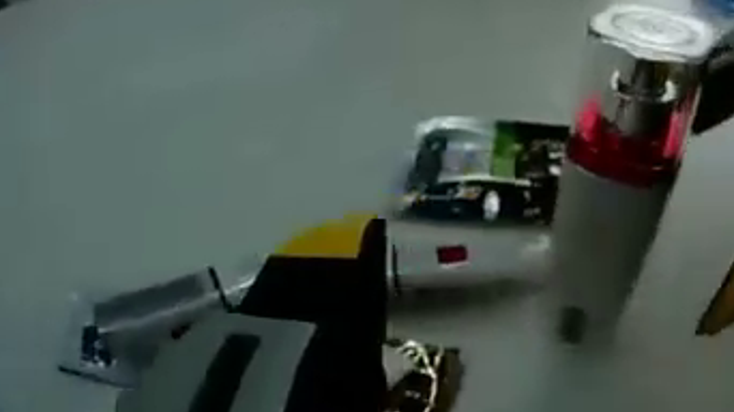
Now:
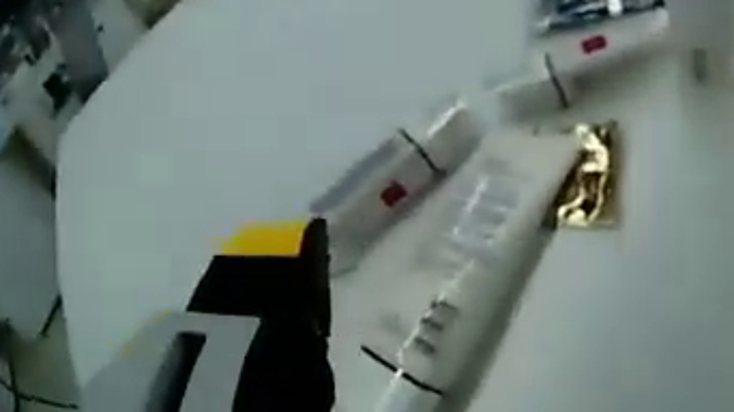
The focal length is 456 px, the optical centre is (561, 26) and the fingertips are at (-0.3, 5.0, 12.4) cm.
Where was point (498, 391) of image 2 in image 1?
out of view
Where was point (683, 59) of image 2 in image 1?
[552, 306]
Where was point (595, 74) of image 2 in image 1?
[444, 287]
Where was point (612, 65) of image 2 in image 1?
[466, 284]
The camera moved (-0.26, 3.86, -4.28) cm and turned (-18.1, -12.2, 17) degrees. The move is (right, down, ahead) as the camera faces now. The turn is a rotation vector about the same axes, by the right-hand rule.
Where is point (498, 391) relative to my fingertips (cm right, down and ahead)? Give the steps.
In image 1: out of view, so can't triangulate
Depth by eye: about 15.0 cm
Right of the camera: about -2.7 cm
Down from the camera: about 15.9 cm
From the fingertips = (right, down, depth) - fingertips = (-2.7, 15.9, 15.0) - (-0.3, 5.0, 12.4) = (-2.4, 10.9, 2.6) cm
Between the fingers? no
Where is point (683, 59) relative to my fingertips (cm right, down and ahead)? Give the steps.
In image 1: (552, 306)
Lens distortion: too large to triangulate
Depth by eye: about 23.7 cm
Right of the camera: about 6.5 cm
Down from the camera: about 1.7 cm
From the fingertips = (right, down, depth) - fingertips = (6.5, 1.7, 23.7) - (-0.3, 5.0, 12.4) = (6.8, -3.3, 11.3) cm
Between the fingers? no
